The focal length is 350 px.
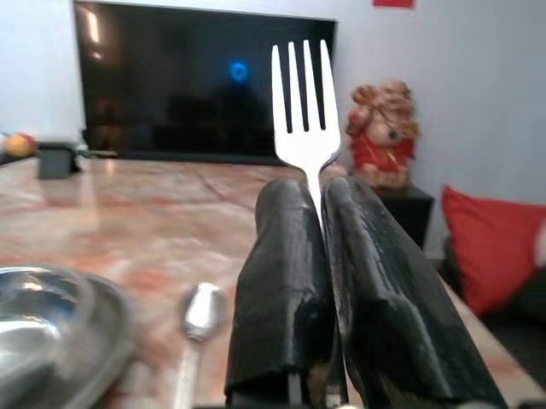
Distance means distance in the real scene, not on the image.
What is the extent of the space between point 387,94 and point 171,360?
1360mm

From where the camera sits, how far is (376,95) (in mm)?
1404

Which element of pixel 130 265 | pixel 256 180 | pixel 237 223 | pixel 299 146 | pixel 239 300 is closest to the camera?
pixel 239 300

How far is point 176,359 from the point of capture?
25.9 centimetres

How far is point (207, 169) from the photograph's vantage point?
874 mm

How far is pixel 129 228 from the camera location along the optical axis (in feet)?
1.612

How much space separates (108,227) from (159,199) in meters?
0.139

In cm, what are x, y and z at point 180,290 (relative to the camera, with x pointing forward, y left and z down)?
(34.9, 9.4, 8.9)

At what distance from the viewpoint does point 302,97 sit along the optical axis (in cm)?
13.3

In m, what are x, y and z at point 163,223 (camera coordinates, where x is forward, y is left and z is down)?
(0.518, 0.164, 0.032)

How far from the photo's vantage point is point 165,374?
24.5cm

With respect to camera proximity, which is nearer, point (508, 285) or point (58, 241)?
point (58, 241)

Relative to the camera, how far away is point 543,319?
702 millimetres

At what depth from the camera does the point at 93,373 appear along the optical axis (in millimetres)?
204

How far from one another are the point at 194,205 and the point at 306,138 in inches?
20.00

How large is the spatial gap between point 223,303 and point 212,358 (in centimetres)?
5.7

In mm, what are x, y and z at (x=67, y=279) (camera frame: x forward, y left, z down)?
(266, 159, 60)

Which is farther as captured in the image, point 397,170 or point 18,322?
point 397,170

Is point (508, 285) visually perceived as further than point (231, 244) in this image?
Yes

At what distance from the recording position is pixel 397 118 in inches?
55.47

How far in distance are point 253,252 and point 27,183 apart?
79.0cm

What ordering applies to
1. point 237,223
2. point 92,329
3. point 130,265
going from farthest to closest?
point 237,223, point 130,265, point 92,329

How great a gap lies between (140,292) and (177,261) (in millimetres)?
71
